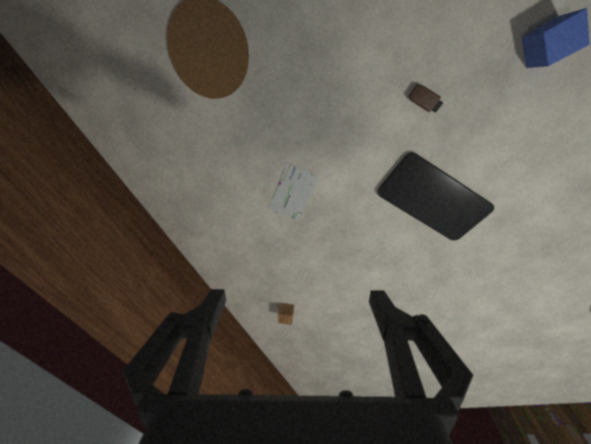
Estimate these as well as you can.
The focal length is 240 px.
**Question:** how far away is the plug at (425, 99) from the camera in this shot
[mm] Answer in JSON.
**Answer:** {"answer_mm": 283}

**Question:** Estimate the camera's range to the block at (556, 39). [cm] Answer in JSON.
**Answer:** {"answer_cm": 22.6}

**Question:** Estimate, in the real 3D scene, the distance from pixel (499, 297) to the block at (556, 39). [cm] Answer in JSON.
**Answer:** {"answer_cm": 38.5}

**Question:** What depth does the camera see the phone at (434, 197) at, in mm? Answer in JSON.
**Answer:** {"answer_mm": 344}

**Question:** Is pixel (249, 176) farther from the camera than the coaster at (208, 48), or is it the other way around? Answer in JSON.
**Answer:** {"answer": "pixel (249, 176)"}

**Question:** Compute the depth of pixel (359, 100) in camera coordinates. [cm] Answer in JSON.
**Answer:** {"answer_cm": 30.3}

